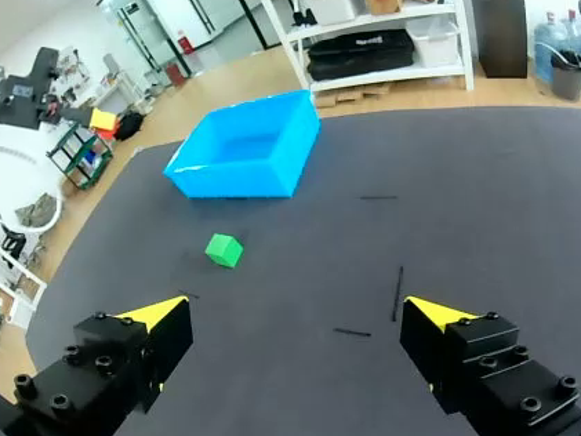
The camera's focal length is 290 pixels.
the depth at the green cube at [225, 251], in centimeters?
approx. 35.4 cm

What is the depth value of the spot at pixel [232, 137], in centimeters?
approx. 55.7 cm

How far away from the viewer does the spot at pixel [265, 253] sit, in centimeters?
approx. 36.4 cm

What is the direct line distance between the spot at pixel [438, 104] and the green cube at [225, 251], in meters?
approx. 1.617 m

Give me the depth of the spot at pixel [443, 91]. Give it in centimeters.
approx. 150.8 cm

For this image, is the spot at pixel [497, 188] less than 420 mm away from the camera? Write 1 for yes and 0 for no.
1

